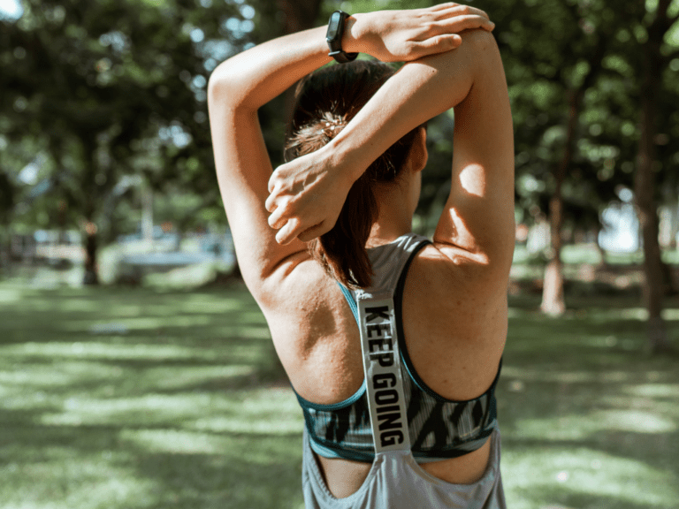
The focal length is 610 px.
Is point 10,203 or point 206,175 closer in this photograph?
point 10,203

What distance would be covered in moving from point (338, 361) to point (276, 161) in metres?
6.49

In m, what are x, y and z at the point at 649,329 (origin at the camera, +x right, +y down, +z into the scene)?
(4.24, 1.02, 8.23)

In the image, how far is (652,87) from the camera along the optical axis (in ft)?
26.3

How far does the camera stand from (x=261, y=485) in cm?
408

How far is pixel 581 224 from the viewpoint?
669 inches

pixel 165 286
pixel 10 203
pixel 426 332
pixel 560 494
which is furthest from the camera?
pixel 165 286

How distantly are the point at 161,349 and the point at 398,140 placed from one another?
27.9ft

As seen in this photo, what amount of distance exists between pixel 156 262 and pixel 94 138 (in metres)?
20.2

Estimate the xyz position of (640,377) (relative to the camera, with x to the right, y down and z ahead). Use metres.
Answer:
(3.49, 1.43, 6.98)

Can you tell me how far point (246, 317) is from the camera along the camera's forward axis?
12436mm

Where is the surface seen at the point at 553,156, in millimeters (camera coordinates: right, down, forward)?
(5014, -2293, 14204)

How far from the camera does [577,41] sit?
9.85 meters

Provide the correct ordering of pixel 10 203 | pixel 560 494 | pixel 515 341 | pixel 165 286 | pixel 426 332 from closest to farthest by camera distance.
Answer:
pixel 426 332, pixel 560 494, pixel 10 203, pixel 515 341, pixel 165 286

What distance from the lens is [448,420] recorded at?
1101 mm

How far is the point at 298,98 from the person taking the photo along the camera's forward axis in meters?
1.20

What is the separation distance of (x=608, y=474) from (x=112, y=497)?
3.27 m

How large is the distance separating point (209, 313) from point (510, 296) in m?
8.28

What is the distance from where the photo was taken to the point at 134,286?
20.3m

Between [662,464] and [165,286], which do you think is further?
[165,286]

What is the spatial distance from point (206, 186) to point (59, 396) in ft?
27.3

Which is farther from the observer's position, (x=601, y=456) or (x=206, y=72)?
(x=206, y=72)

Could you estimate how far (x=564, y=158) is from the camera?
475 inches
